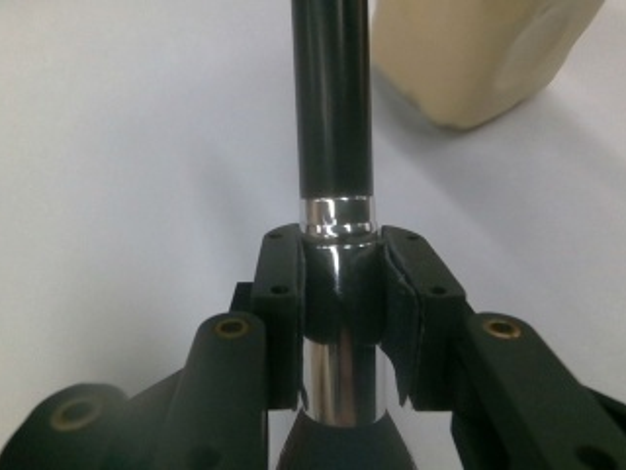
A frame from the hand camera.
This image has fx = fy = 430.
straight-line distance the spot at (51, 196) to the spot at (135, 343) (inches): 3.6
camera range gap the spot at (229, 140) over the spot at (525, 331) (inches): 6.0
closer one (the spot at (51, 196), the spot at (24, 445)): spot at (24, 445)
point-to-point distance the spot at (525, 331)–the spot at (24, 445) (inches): 2.8
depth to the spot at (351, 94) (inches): 3.0
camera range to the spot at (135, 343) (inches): 6.7
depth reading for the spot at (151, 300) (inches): 7.1
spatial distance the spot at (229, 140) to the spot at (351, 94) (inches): 6.1
